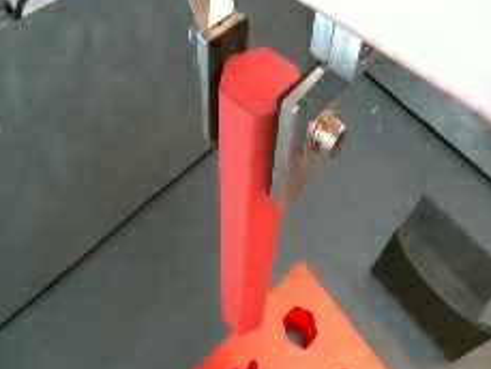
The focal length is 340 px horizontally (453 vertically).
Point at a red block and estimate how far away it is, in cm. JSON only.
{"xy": [251, 82], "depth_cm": 13.1}
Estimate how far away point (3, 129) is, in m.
0.360
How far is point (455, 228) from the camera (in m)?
0.418
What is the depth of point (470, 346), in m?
0.355
